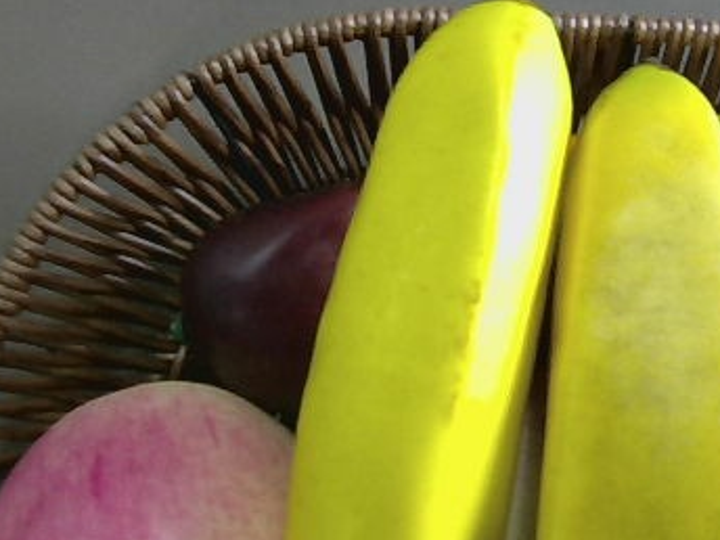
The z-distance from the camera to the bananas at x=649, y=398 is 17.2 cm.
In this image, the depth of point x=413, y=197 is roughly 18.1 cm.
From the lens, point x=333, y=338 is about 18.4 cm away.
